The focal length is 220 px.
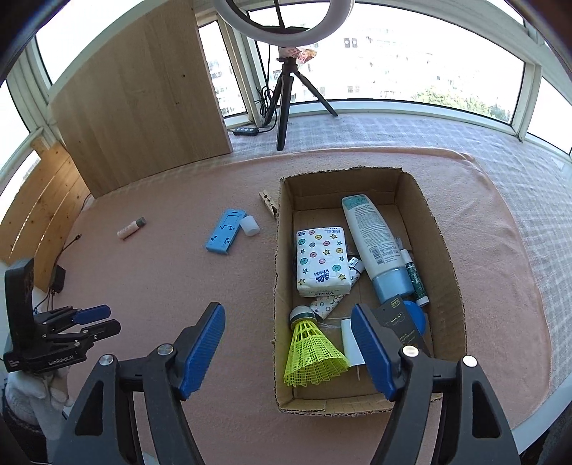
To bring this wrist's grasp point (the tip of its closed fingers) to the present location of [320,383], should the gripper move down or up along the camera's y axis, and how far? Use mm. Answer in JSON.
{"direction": "down", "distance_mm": 100}

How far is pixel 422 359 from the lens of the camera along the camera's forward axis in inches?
2.53

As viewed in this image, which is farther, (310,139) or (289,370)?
(310,139)

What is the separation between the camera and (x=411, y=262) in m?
0.227

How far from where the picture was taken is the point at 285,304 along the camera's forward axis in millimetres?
213

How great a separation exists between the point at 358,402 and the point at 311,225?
221mm

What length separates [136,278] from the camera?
31.3 centimetres

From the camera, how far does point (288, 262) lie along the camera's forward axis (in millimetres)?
246

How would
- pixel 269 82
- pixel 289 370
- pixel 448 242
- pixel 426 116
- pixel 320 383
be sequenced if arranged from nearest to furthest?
pixel 289 370 < pixel 320 383 < pixel 448 242 < pixel 269 82 < pixel 426 116

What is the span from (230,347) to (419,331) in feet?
0.686

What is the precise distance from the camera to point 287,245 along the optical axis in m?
0.252

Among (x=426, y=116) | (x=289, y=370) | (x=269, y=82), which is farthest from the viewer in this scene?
(x=426, y=116)

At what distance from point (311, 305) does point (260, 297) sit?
2.57 inches

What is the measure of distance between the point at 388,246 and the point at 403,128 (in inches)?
14.46

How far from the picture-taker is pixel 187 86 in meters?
0.324

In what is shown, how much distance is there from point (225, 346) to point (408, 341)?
0.658ft

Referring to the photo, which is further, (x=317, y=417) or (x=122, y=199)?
(x=122, y=199)

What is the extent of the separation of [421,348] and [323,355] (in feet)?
0.352

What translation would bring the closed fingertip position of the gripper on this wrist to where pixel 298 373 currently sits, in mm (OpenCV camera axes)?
(10, 85, 60)

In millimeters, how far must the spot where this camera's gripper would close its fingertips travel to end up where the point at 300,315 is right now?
85

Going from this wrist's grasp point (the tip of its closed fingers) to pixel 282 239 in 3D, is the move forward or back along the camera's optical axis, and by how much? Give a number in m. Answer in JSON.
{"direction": "forward", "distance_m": 0.104}

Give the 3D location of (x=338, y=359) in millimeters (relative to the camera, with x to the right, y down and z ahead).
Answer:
(42, 91, 163)

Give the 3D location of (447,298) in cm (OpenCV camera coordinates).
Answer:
(15.8, 4.9, 17.2)

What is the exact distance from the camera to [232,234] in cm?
31.0

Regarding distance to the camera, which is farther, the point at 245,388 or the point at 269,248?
the point at 269,248

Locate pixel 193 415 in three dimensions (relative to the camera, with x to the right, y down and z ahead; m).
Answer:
(-0.111, 0.200, 0.190)

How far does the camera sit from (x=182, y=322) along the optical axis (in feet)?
0.848
